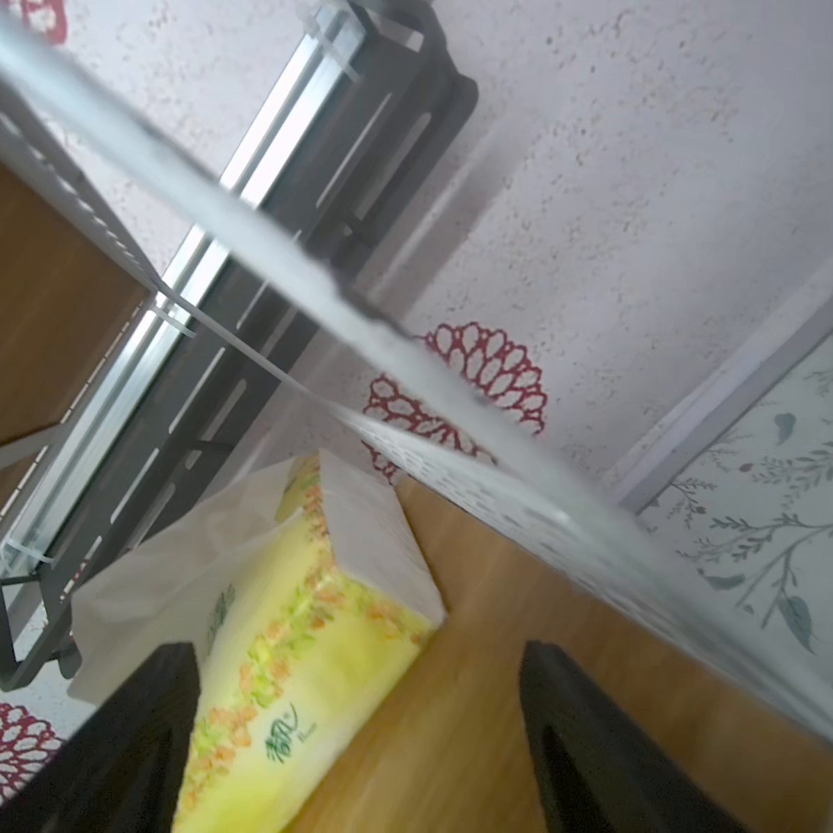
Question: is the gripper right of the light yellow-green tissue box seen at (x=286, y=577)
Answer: yes

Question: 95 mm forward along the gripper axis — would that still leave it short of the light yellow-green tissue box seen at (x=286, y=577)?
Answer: no

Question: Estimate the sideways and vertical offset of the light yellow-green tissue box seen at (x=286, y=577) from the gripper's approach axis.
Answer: 25 mm left; 31 mm down

